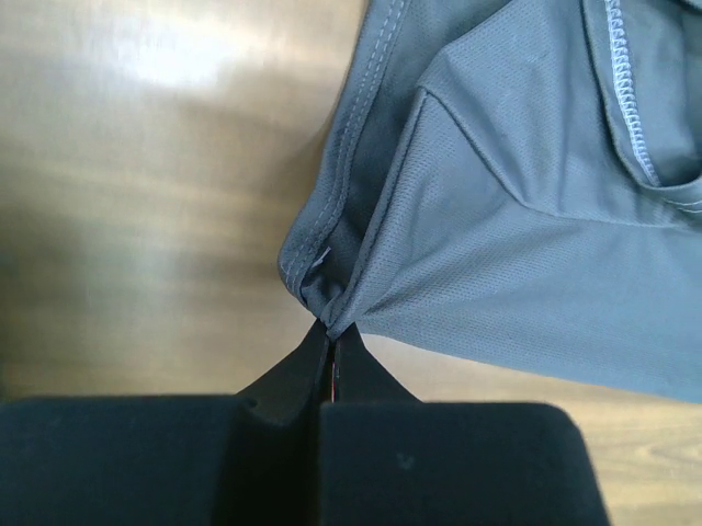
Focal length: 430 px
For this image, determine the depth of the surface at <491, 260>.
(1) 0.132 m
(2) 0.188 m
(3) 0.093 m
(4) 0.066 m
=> (2)
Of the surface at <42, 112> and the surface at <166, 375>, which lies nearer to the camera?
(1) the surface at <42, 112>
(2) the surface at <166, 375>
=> (1)
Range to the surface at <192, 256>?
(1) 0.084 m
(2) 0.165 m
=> (2)
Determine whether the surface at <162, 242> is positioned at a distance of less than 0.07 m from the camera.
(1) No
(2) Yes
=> (1)
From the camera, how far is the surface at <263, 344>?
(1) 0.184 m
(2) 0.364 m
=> (1)
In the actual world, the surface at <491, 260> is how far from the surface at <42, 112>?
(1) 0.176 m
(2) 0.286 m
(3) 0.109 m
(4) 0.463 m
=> (1)
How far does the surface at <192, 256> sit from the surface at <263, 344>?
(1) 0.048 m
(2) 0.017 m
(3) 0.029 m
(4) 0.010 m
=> (1)
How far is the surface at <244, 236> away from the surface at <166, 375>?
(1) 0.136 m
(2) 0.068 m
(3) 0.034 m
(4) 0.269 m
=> (2)
